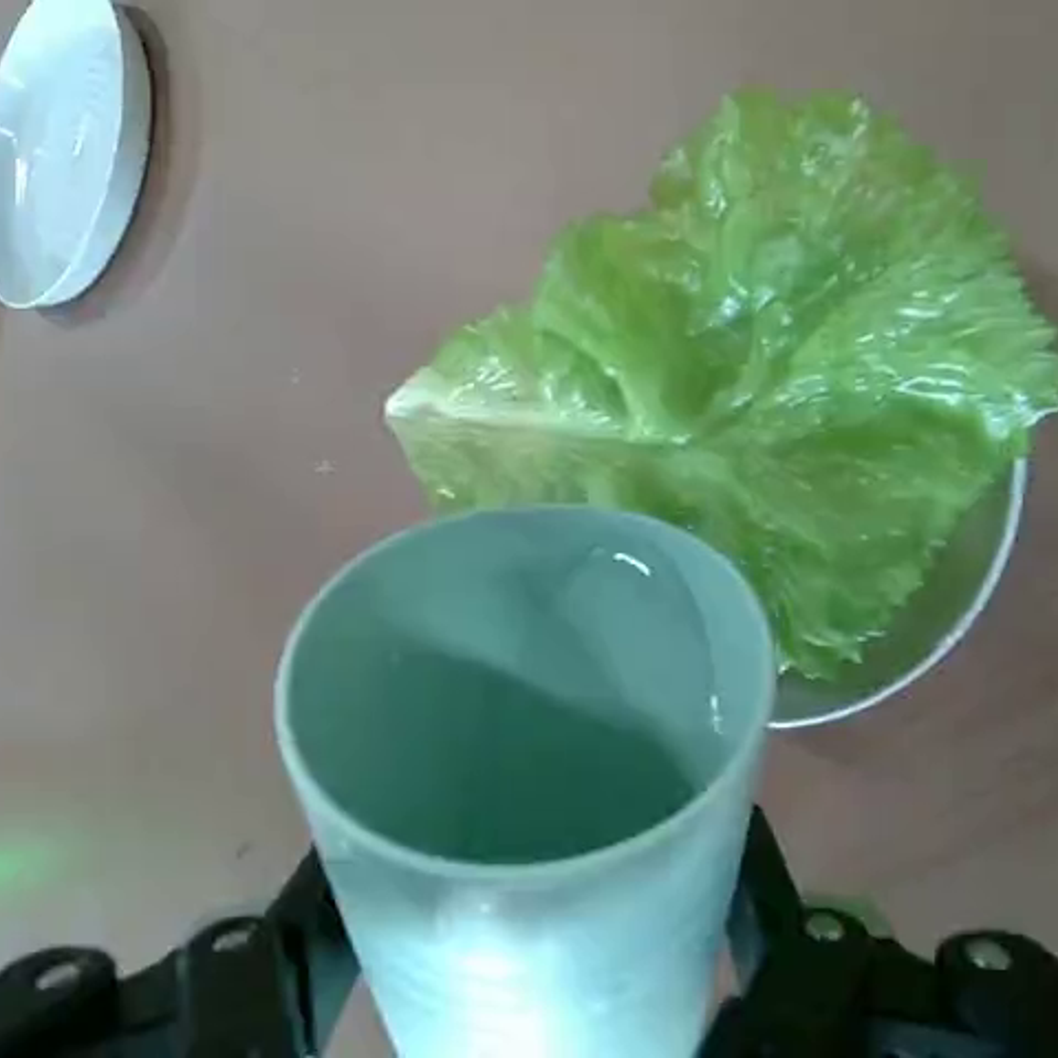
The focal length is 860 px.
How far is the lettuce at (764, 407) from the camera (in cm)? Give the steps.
Actual size ~ 10.8 cm
Opposite edges: (580, 223), (926, 569)
Size in the image = sqrt((926 - 580)**2 + (569 - 223)**2) = 489 px
Distance from the camera = focal length * actual size / size in the image = 860 * 10.8 / 489 = 19.0 cm
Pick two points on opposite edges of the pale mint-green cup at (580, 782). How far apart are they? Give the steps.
Actual size ~ 5.7 cm
Opposite edges: (294, 782), (752, 782)
Size in the image = 752 - 294 = 458 px
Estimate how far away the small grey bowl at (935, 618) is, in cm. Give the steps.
Actual size ~ 6.2 cm
Opposite edges: (800, 726), (1017, 525)
Size in the image = sqrt((1017 - 800)**2 + (726 - 525)**2) = 296 px
Distance from the camera = focal length * actual size / size in the image = 860 * 6.2 / 296 = 18.0 cm
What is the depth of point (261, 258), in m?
0.385
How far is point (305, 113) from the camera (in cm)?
37.3
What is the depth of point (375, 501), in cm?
33.7
